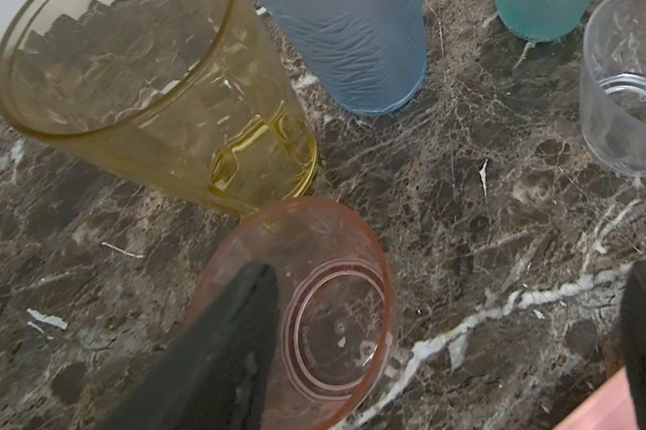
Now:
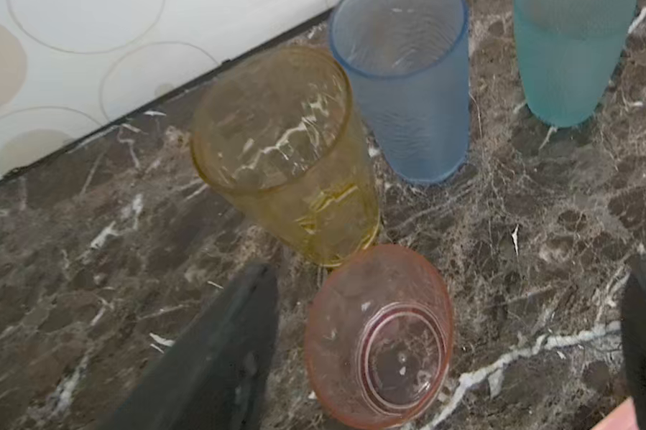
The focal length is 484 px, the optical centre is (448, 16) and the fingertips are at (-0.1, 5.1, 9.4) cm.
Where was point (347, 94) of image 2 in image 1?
out of view
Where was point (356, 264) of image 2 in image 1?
[276, 217]
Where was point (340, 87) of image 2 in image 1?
out of view
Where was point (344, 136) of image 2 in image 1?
[221, 44]
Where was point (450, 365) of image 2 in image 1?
[398, 334]
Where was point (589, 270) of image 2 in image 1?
[574, 210]
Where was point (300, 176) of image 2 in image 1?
[163, 103]
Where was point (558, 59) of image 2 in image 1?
out of view
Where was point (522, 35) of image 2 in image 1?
out of view
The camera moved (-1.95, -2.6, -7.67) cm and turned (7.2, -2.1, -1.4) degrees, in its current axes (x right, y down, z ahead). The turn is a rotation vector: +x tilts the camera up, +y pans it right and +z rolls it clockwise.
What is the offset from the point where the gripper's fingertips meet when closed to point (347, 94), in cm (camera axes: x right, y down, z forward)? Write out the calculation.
Match in image 1: out of view, so can't triangulate
Depth ≈ 25.4 cm
Right of the camera ≈ -5.3 cm
Down from the camera ≈ 3.8 cm
Offset = (right, down, depth) - fingertips = (-5.3, 3.8, 25.4) - (-0.1, 5.1, 9.4) = (-5.2, -1.3, 16.0) cm
Between the fingers? no
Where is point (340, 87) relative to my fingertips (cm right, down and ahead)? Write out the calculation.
Match in image 1: out of view, so can't triangulate
Depth ≈ 26.8 cm
Right of the camera ≈ -6.0 cm
Down from the camera ≈ 3.7 cm
Offset = (right, down, depth) - fingertips = (-6.0, 3.7, 26.8) - (-0.1, 5.1, 9.4) = (-5.9, -1.4, 17.4) cm
Between the fingers? no
